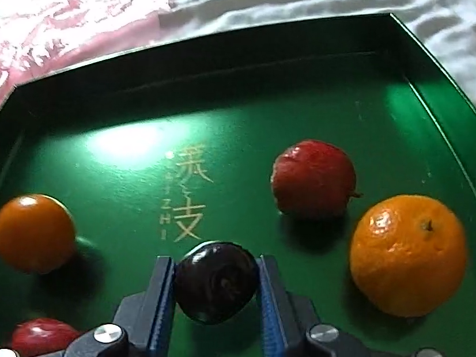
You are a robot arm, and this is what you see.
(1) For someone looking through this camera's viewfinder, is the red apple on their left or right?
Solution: Right
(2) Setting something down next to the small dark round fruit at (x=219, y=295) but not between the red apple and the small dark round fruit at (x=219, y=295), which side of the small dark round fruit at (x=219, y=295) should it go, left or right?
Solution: Left
